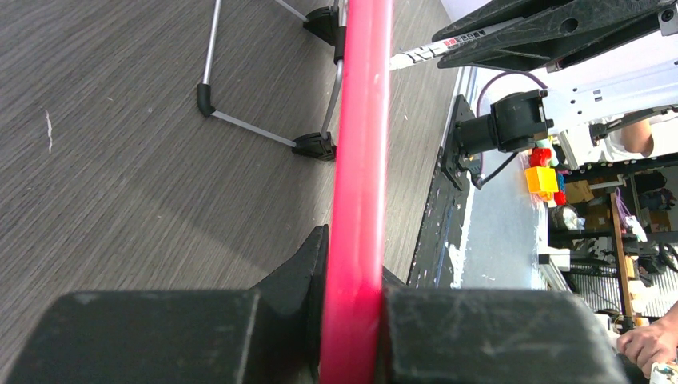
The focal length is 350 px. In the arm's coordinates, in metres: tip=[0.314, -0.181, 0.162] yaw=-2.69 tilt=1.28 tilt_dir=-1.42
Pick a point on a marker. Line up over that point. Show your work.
Marker: at (434, 50)
Where the gripper would land: (191, 259)
Offset right in the image ~ 0.086 m
Offset up in the image ~ 0.138 m
Image right, in the arm's axes = (cos(yaw), sin(yaw)) = (cos(-2.69), sin(-2.69)) = (-0.900, -0.436)
Image up, in the arm's axes = (-sin(yaw), cos(yaw)) = (0.436, -0.900)
Move = offset right * image right + offset up * image up = 0.086 * (-0.900, -0.436) + 0.138 * (0.436, -0.900) = (-0.017, -0.162) m
Target = tip + move = (0.314, -0.181) + (-0.017, -0.162) = (0.297, -0.343) m
Length of the move = sqrt((-0.017)**2 + (-0.162)**2) = 0.163 m
Lined up before the move (within 0.02 m)? 0.163 >= 0.02, so no
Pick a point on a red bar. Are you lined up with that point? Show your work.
Red bar: at (363, 131)
Where the gripper would land: (191, 259)
Offset right in the image ~ -0.054 m (measured parallel to the ground, though from here the point appears right of the landing spot)
Offset up in the image ~ 0.007 m
Image right, in the arm's axes = (cos(yaw), sin(yaw)) = (cos(-2.69), sin(-2.69)) = (-0.900, -0.436)
Image up, in the arm's axes = (-sin(yaw), cos(yaw)) = (0.436, -0.900)
Move = offset right * image right + offset up * image up = -0.054 * (-0.900, -0.436) + 0.007 * (0.436, -0.900) = (0.052, 0.017) m
Target = tip + move = (0.314, -0.181) + (0.052, 0.017) = (0.366, -0.164) m
Length of the move = sqrt(0.052**2 + 0.017**2) = 0.055 m
Lined up (within 0.02 m)? 0.055 >= 0.02, so no
